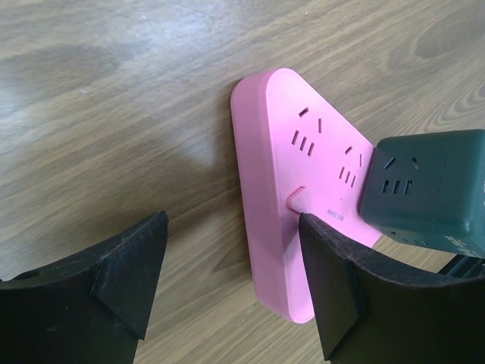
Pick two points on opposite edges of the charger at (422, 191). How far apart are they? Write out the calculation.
True size ≈ 6.3 cm
Endpoints: (422, 134), (422, 246)
Apparent size = 246 − 134 = 112 px
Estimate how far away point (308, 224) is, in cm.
13.3
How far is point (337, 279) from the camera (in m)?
0.093
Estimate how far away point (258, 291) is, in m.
0.176
